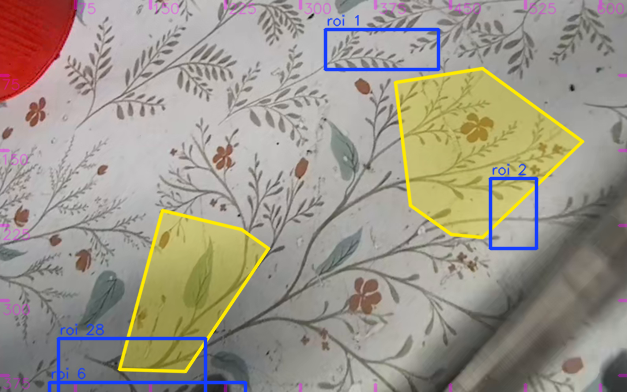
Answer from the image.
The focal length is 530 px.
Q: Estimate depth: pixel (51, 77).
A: 37.0cm, roughly.
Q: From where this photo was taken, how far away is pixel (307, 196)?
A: 27.9cm, roughly.
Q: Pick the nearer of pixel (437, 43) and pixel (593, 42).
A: Pixel (593, 42).
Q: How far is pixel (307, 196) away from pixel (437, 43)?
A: Roughly 9.8cm.
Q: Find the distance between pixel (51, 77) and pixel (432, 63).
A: 24.9cm or so.
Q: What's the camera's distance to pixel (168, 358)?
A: Close to 30.2cm.
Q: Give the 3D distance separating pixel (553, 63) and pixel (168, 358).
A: Around 23.4cm.
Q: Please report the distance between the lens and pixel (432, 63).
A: That's 25.7cm.
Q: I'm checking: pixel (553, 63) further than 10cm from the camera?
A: yep
